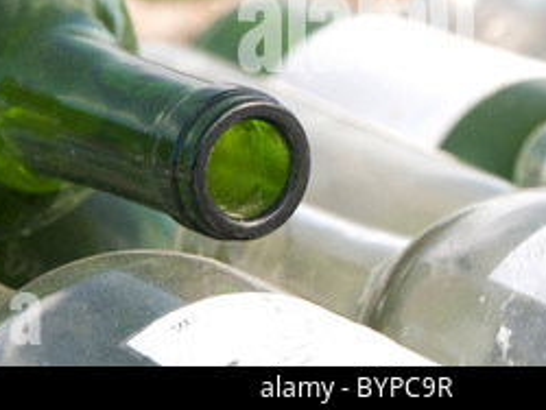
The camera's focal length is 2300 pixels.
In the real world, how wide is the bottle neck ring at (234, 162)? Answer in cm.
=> 3.0cm
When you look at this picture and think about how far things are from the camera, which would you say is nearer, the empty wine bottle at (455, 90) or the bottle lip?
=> the bottle lip
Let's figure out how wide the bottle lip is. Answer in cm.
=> 3.0cm
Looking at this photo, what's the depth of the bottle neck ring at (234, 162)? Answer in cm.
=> 48.4cm
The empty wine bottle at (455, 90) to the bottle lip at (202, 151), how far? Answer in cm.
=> 25.0cm
